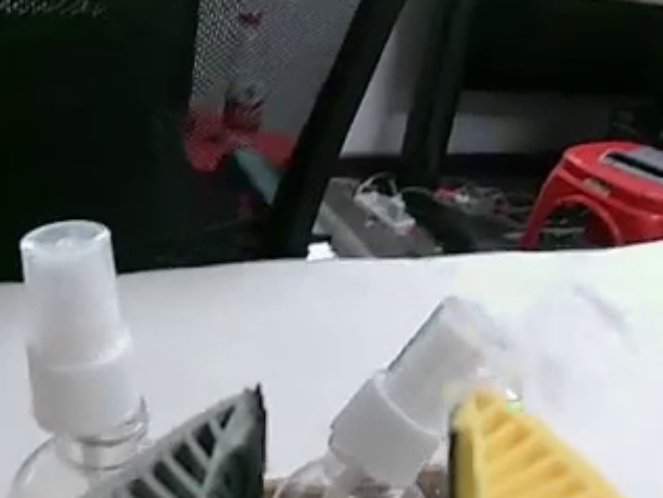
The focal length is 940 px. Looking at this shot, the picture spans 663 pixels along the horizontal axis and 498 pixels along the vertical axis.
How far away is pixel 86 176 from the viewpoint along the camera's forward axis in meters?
0.66

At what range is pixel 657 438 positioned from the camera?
0.45 meters

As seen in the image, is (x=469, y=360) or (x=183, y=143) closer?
(x=469, y=360)

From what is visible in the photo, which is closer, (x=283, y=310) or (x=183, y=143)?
(x=283, y=310)

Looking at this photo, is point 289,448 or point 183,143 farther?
point 183,143

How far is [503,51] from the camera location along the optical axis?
94.43 inches

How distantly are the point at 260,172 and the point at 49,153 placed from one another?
0.551 ft

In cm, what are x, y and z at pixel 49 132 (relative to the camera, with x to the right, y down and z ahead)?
(-18.6, -7.7, 62.3)

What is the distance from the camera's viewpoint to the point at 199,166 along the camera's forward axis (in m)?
0.70

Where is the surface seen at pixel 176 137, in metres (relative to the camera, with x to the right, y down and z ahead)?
(-0.110, -0.079, 0.668)

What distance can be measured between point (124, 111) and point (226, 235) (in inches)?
6.25

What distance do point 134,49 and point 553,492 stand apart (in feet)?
1.74

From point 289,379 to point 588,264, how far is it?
0.25 m

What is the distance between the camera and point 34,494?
0.671 feet

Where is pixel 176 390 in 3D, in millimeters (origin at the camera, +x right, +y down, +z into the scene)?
(-68, 62, 417)

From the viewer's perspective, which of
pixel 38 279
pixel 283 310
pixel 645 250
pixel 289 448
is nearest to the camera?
pixel 38 279

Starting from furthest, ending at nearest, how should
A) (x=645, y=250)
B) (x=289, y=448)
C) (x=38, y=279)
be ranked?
1. (x=645, y=250)
2. (x=289, y=448)
3. (x=38, y=279)

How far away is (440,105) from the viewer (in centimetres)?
245.7

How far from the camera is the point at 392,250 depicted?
2.19 m

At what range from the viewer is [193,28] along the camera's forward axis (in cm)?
59.1

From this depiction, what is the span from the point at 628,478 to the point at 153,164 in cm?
40.1

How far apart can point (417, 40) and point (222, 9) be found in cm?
193.4

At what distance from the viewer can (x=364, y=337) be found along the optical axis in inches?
18.92
